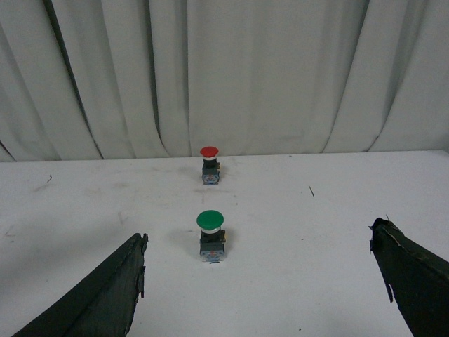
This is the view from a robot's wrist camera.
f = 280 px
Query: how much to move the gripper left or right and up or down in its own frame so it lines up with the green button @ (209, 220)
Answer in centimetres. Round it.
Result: left: 3 cm; down: 18 cm
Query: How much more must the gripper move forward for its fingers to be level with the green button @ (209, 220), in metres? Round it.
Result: 0.22 m
